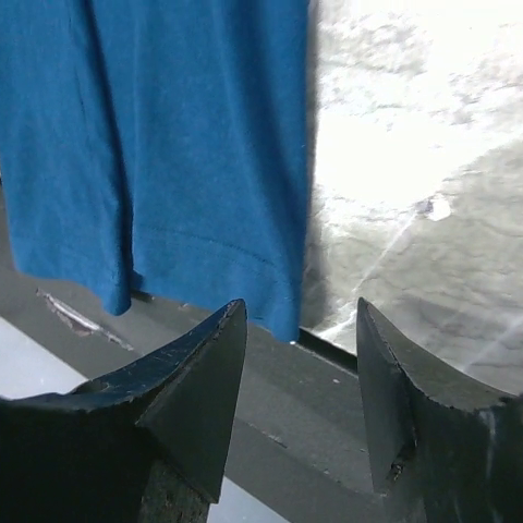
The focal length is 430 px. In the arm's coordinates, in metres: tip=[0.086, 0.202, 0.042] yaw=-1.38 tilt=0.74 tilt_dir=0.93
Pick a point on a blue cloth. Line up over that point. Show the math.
Blue cloth: pixel (149, 119)
Going straight down, the gripper lands at: (346, 279)
Error right in the picture: about -0.095 m
Error up in the picture: about 0.061 m
Picture right, in the arm's axes = (cos(yaw), sin(yaw)) = (cos(-1.38), sin(-1.38)) = (0.190, -0.982)
Picture up, in the arm's axes = (-sin(yaw), cos(yaw)) = (0.982, 0.190)
Move = error right * picture right + error up * picture up = -0.095 * (0.190, -0.982) + 0.061 * (0.982, 0.190) = (0.042, 0.105) m
Goal = tip + move = (0.086, 0.202) + (0.042, 0.105) = (0.128, 0.307) m
Distance to move = sqrt(0.042^2 + 0.105^2) = 0.113 m
Lined up already (within 0.02 m)? 0.113 >= 0.02, so no
